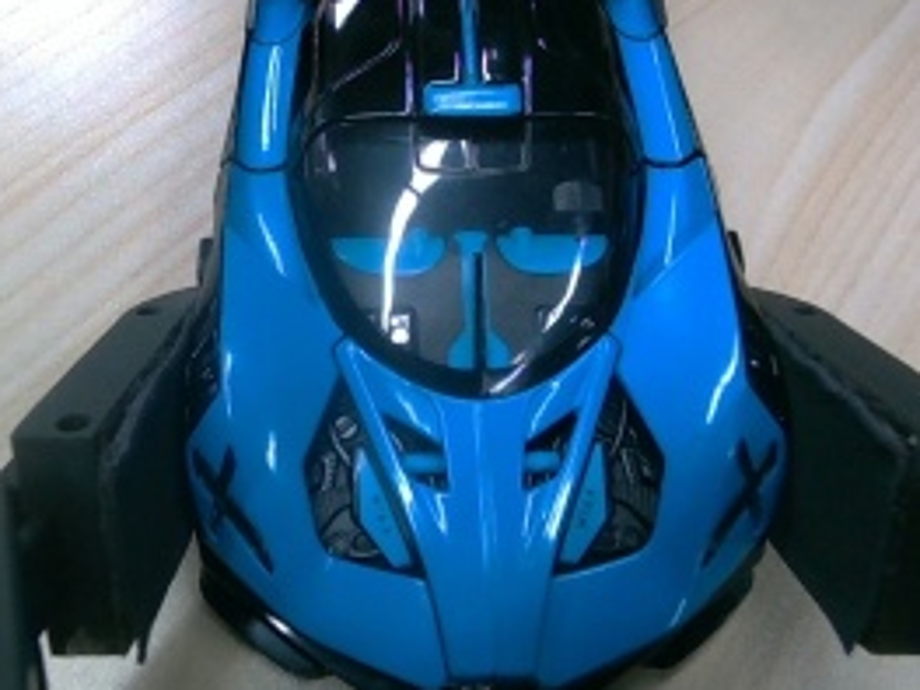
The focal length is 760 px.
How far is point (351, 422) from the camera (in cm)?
7.4
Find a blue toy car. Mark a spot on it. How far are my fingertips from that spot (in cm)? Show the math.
Where the fingertips would meet: pixel (461, 334), depth ≈ 11.2 cm
Blue toy car: pixel (487, 453), depth ≈ 7.2 cm
Ahead = object depth - fingertip depth = 7.2 - 11.2 = -4.0 cm
Right of the fingertips ≈ -0.1 cm
Down from the fingertips ≈ 0.9 cm
Total distance = sqrt(ahead^2 + right^2 + down^2) = sqrt((-4.0)^2 + (-0.1)^2 + 0.9^2) = 4.1 cm
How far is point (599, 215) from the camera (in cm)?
8.1
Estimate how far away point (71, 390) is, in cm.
7.0
